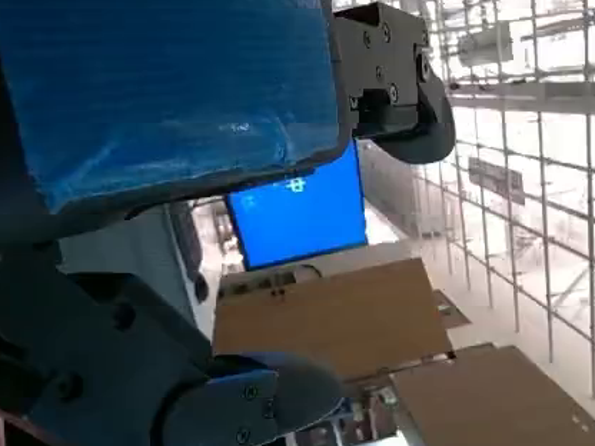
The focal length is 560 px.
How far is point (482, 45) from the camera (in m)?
3.977
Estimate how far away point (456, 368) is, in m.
3.408
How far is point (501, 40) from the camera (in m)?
3.734
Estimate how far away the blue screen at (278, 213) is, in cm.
136.9
